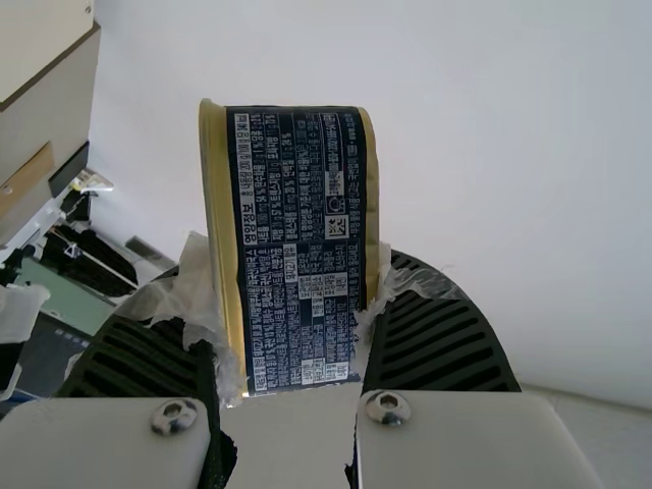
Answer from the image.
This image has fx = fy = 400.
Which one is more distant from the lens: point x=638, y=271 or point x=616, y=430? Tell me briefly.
Of point x=638, y=271 and point x=616, y=430, the one sitting further away is point x=616, y=430.
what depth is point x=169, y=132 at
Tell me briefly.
Measured from the camera, point x=169, y=132 is 112.9 centimeters away.
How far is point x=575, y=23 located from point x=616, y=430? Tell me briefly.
Straight-line distance, point x=575, y=23 to point x=616, y=430: 114.1 centimeters.
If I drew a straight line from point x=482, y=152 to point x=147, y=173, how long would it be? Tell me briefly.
A straight line from point x=482, y=152 to point x=147, y=173 would be 116.3 centimeters long.
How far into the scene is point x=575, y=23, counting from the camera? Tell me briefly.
Measured from the camera, point x=575, y=23 is 48.3 centimeters away.
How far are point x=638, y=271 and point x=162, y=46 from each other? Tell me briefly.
The straight-line distance between point x=638, y=271 and point x=162, y=46 is 106.8 centimeters.
